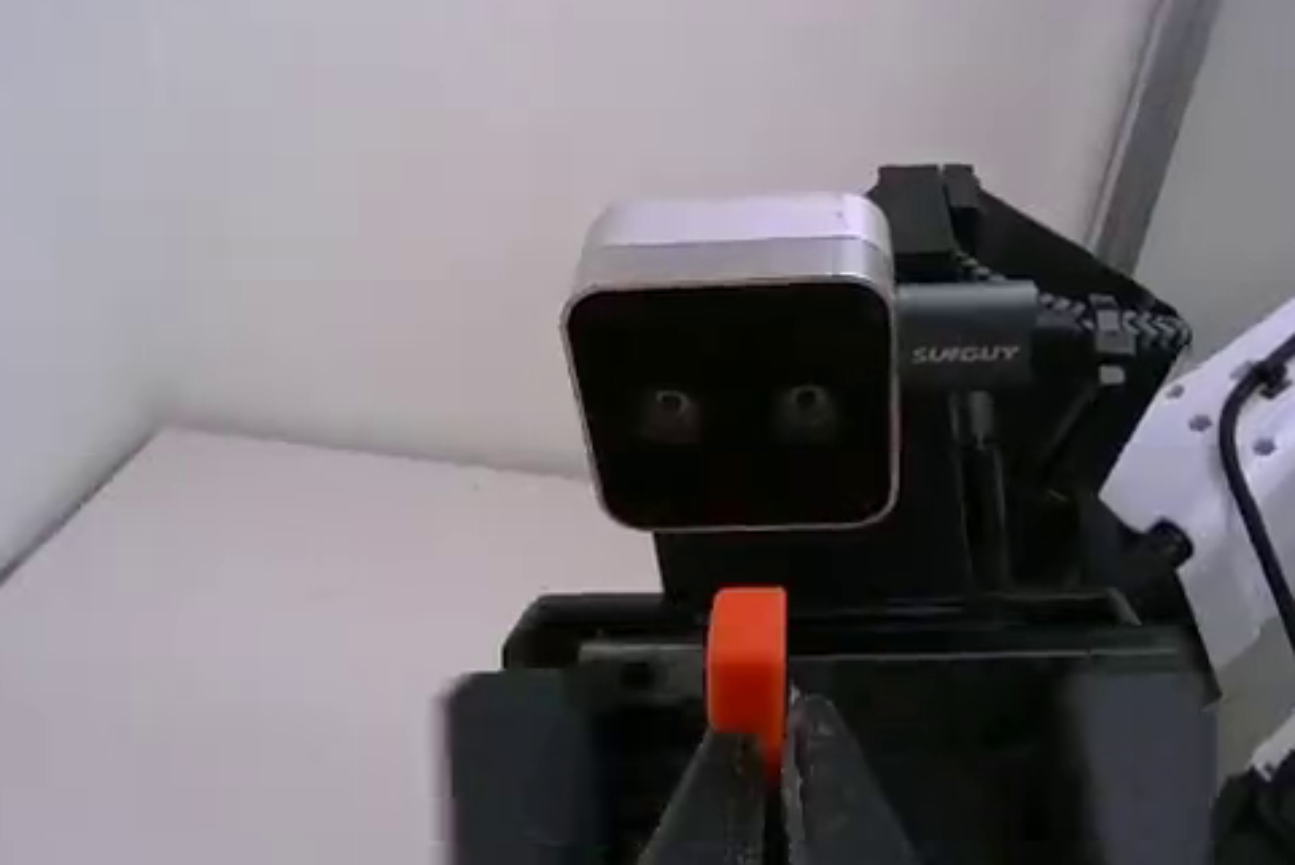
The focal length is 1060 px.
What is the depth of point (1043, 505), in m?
0.250
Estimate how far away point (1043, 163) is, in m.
0.881
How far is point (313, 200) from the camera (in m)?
0.852
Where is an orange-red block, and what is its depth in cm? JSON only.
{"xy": [747, 658], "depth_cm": 7.5}
